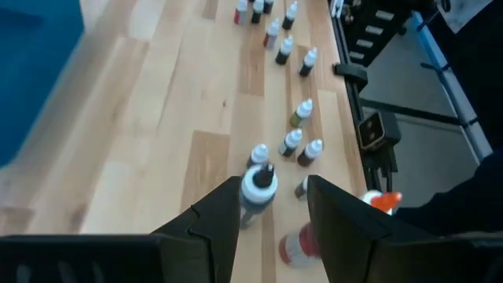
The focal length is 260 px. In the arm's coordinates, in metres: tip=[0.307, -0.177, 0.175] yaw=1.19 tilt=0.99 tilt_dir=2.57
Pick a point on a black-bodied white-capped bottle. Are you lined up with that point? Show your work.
Black-bodied white-capped bottle: at (257, 192)
Going straight down, the gripper lands at: (215, 264)
Gap right in the picture ≈ 0.014 m
Gap up in the picture ≈ 0.034 m
Picture right, in the arm's axes = (cos(yaw), sin(yaw)) = (cos(1.19), sin(1.19)) = (0.372, 0.928)
Picture up, in the arm's axes = (-sin(yaw), cos(yaw)) = (-0.928, 0.372)
Move = gap right * picture right + gap up * picture up = 0.014 * (0.372, 0.928) + 0.034 * (-0.928, 0.372) = (-0.026, 0.026) m
Goal = tip + move = (0.307, -0.177) + (-0.026, 0.026) = (0.281, -0.151) m
Length of the move = sqrt((-0.026)^2 + 0.026^2) = 0.037 m
Lined up (within 0.02 m)? 0.037 >= 0.02, so no
